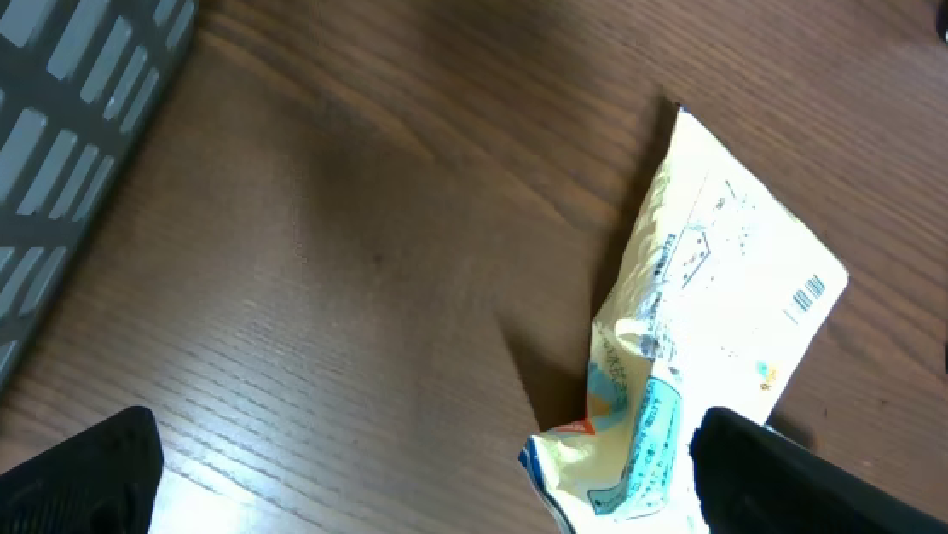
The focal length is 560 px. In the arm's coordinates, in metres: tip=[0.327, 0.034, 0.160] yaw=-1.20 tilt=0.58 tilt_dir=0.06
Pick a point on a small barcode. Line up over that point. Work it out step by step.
Small barcode: at (810, 292)
Going straight down, the gripper lands at: (348, 347)
Offset right in the image: about 0.216 m
Offset up in the image: about 0.028 m
Image right, in the arm's axes = (cos(yaw), sin(yaw)) = (cos(-1.20), sin(-1.20)) = (0.362, -0.932)
Image up, in the arm's axes = (-sin(yaw), cos(yaw)) = (0.932, 0.362)
Move = offset right * image right + offset up * image up = 0.216 * (0.362, -0.932) + 0.028 * (0.932, 0.362) = (0.104, -0.191) m
Target = tip + move = (0.327, 0.034) + (0.104, -0.191) = (0.431, -0.157) m
Distance to move = sqrt(0.104^2 + (-0.191)^2) = 0.217 m
Lined up before moving (within 0.02 m)? 0.217 >= 0.02, so no
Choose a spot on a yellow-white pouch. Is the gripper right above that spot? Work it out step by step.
Yellow-white pouch: at (730, 285)
Going straight down, the gripper lands at: (348, 347)
Offset right in the image: about 0.166 m
Offset up in the image: about 0.031 m
Image right, in the arm's axes = (cos(yaw), sin(yaw)) = (cos(-1.20), sin(-1.20)) = (0.362, -0.932)
Image up, in the arm's axes = (-sin(yaw), cos(yaw)) = (0.932, 0.362)
Move = offset right * image right + offset up * image up = 0.166 * (0.362, -0.932) + 0.031 * (0.932, 0.362) = (0.089, -0.143) m
Target = tip + move = (0.327, 0.034) + (0.089, -0.143) = (0.416, -0.109) m
Distance to move = sqrt(0.089^2 + (-0.143)^2) = 0.168 m
Lined up (within 0.02 m)? 0.168 >= 0.02, so no
